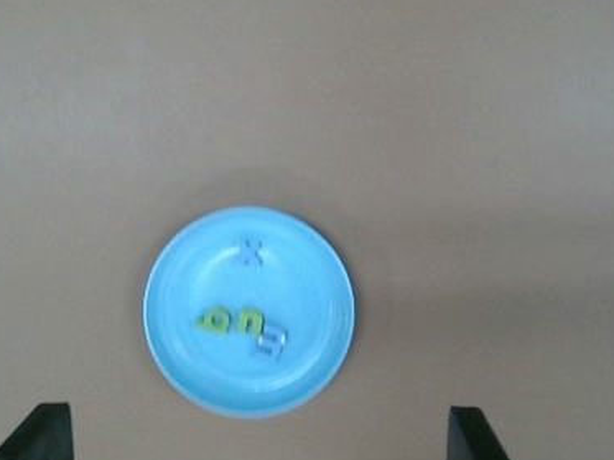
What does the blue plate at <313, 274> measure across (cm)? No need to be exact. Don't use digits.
twenty centimetres
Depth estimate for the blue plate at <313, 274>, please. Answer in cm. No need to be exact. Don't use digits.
sixty-two centimetres
